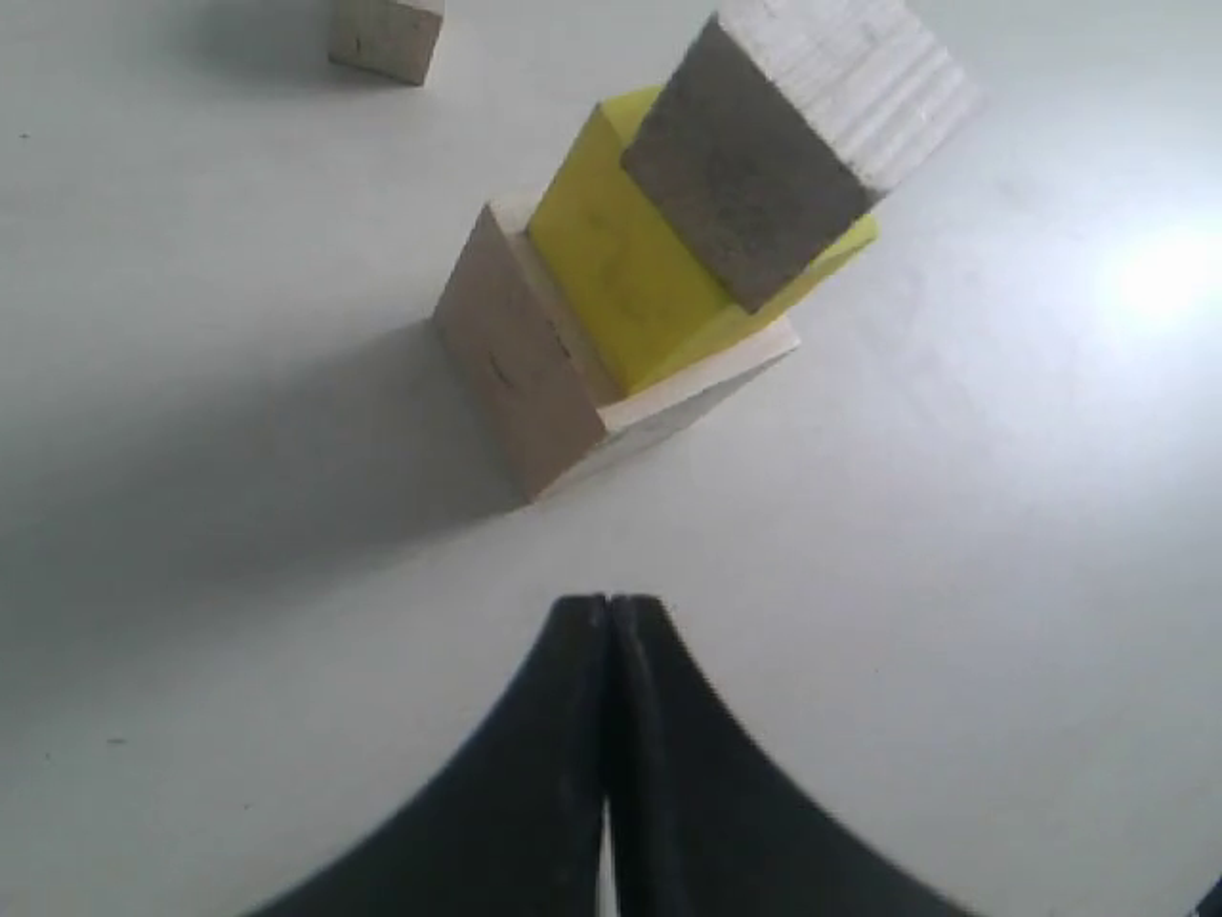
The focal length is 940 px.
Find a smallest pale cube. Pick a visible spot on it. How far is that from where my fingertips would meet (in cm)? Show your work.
Where the fingertips would meet: pixel (620, 666), depth ≈ 12.0 cm
Smallest pale cube: pixel (384, 37), depth ≈ 35.9 cm
Forward = object depth - fingertip depth = 35.9 - 12.0 = 23.9 cm
Right of the fingertips ≈ -8.6 cm
Down from the fingertips ≈ -17.5 cm
Straight-line distance = √(forward² + right² + down²) = √(23.9² + (-8.6)² + (-17.5)²) = 30.8 cm
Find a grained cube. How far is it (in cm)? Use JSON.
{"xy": [804, 106], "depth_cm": 18.9}
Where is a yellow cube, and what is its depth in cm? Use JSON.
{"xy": [655, 314], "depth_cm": 24.6}
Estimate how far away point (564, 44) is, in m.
0.422
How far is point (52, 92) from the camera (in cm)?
32.7
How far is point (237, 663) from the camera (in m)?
0.284
